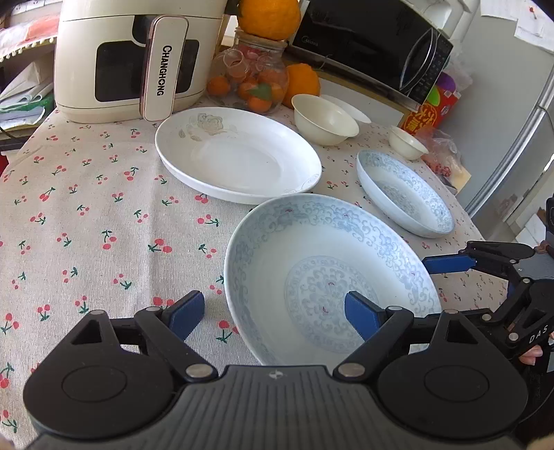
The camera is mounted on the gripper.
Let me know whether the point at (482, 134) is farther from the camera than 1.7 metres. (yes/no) No
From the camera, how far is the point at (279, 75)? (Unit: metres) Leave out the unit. 0.36
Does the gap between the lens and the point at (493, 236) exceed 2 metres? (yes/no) No
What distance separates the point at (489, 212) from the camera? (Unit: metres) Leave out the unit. 0.84
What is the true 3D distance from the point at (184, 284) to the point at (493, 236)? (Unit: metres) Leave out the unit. 1.71
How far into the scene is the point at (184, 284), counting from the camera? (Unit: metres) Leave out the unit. 0.16
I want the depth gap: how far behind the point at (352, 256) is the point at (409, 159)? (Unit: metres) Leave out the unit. 0.30
